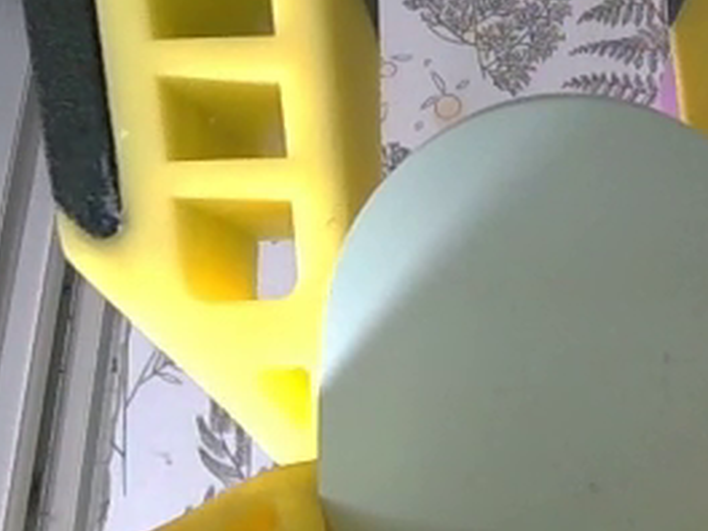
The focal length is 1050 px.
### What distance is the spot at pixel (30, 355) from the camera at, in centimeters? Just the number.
35.2

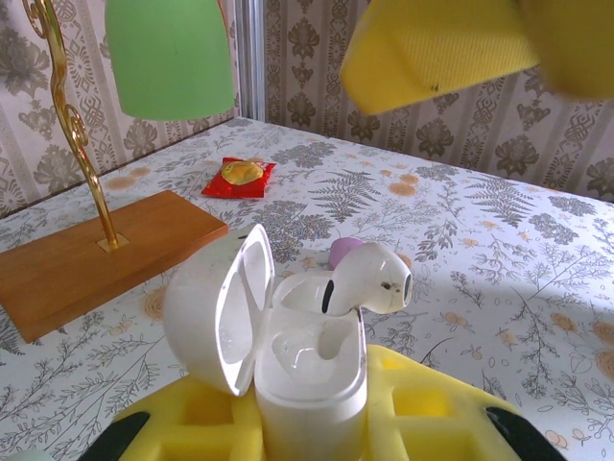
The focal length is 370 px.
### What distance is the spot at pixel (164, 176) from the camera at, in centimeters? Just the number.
56.0

